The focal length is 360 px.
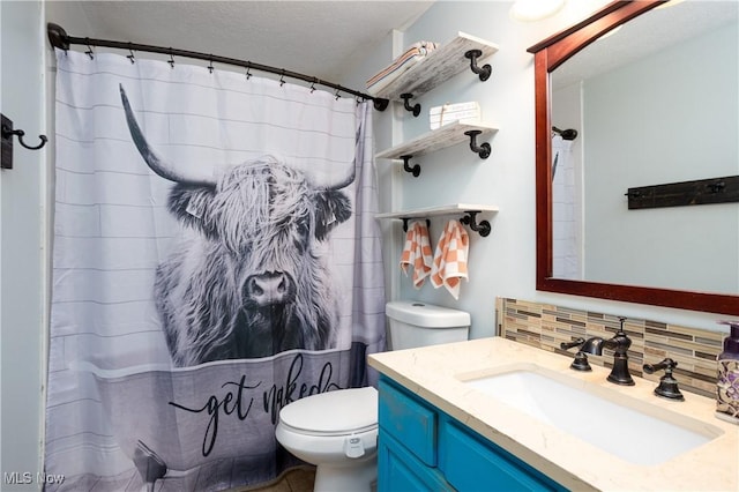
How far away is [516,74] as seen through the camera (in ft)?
4.32

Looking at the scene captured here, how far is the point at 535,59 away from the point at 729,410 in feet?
3.64

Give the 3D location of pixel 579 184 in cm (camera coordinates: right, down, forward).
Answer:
(66, -19, 113)

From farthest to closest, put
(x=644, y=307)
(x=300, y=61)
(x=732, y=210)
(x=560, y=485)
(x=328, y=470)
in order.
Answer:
(x=300, y=61) > (x=328, y=470) > (x=644, y=307) > (x=732, y=210) > (x=560, y=485)

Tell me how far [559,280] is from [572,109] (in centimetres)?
54

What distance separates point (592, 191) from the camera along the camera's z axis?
1093mm

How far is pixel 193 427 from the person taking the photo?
1.60 metres

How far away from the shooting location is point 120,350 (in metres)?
1.47

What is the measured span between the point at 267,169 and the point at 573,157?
1268 millimetres

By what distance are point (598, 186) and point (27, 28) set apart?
194 cm

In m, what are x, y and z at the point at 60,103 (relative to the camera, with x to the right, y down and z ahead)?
(-1.20, -0.55, 1.40)

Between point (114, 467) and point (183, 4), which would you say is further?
point (183, 4)

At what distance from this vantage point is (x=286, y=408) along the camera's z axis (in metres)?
1.52

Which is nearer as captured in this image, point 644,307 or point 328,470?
point 644,307

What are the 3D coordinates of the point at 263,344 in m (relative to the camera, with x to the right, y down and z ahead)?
(-0.50, 0.47, 1.72)

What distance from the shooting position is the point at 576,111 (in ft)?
3.72

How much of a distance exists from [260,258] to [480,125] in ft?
3.67

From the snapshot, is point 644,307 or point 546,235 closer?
point 644,307

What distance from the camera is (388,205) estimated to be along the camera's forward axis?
2043 mm

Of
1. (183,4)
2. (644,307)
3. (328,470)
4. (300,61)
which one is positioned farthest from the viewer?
(300,61)

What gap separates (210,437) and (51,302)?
858 mm

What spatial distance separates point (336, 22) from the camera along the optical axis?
1906 millimetres

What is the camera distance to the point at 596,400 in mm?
896
